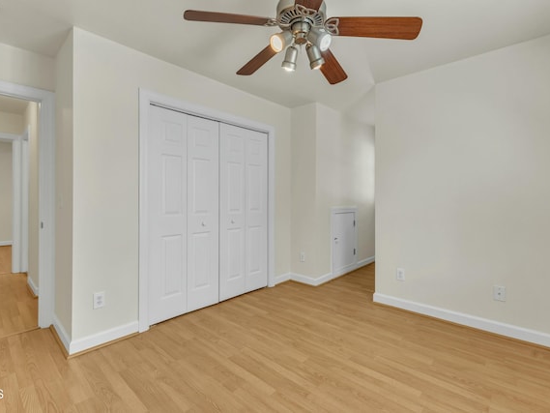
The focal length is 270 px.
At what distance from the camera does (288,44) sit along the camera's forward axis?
1481mm

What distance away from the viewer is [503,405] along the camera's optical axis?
148cm

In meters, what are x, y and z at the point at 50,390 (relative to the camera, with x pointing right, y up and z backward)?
(-1.35, -1.11, -1.66)

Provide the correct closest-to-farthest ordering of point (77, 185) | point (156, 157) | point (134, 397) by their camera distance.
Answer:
point (134, 397)
point (77, 185)
point (156, 157)

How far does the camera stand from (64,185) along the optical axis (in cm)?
222

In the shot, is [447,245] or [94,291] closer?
[94,291]

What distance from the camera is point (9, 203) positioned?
6368mm

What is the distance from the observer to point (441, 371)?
179 cm

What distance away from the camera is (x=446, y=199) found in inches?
101

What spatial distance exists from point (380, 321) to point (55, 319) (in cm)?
292

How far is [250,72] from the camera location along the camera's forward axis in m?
1.94

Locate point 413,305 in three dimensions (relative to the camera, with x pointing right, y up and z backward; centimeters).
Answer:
(144, -102, -275)

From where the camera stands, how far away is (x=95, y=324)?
2.13 metres

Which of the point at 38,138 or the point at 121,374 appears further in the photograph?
the point at 38,138

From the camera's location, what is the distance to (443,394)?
5.17 ft

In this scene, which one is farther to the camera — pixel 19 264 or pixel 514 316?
pixel 19 264

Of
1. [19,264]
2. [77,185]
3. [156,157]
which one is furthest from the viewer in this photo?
[19,264]

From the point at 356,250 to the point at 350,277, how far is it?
0.54 metres

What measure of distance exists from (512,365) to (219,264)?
2.62m

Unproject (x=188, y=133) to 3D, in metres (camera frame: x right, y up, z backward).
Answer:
(-0.87, 0.73, -2.72)

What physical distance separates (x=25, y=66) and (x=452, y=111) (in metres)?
3.79

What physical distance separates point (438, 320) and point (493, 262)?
741 millimetres

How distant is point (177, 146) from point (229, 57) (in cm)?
95
